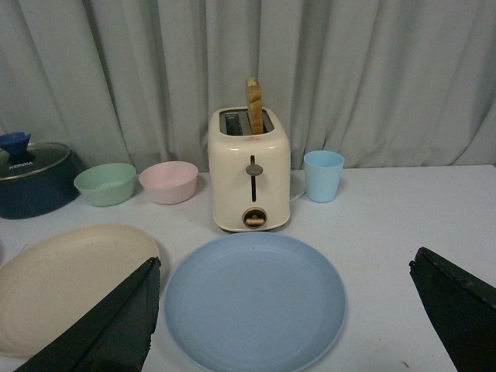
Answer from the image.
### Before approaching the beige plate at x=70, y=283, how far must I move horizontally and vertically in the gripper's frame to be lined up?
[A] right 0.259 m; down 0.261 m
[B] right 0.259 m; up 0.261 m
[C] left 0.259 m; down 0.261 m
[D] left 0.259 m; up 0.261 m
C

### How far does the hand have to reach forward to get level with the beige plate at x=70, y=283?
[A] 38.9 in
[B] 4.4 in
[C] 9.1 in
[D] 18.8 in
C

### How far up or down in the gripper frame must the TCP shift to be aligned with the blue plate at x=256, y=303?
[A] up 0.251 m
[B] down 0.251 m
B

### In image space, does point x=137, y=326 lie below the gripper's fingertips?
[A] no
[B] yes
B

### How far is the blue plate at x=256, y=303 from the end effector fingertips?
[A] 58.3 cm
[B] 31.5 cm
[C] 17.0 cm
B

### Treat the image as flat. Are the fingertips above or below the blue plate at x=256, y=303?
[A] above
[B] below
A

